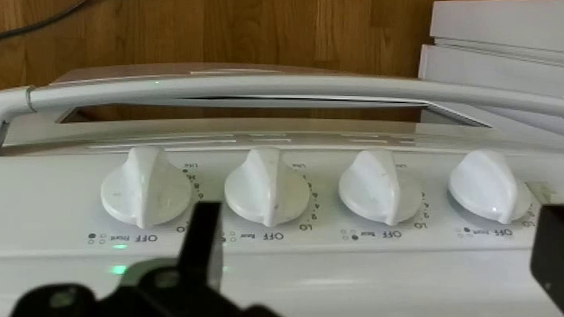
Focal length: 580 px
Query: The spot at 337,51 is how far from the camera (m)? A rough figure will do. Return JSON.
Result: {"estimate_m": 1.27}
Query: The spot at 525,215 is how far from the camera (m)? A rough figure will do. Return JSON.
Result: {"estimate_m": 0.37}
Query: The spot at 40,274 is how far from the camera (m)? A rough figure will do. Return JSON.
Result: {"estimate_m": 0.29}
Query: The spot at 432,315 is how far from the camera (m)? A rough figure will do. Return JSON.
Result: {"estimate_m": 0.32}
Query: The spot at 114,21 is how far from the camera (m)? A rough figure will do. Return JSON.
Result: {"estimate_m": 1.16}
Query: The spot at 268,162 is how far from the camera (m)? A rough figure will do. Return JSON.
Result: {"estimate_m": 0.33}
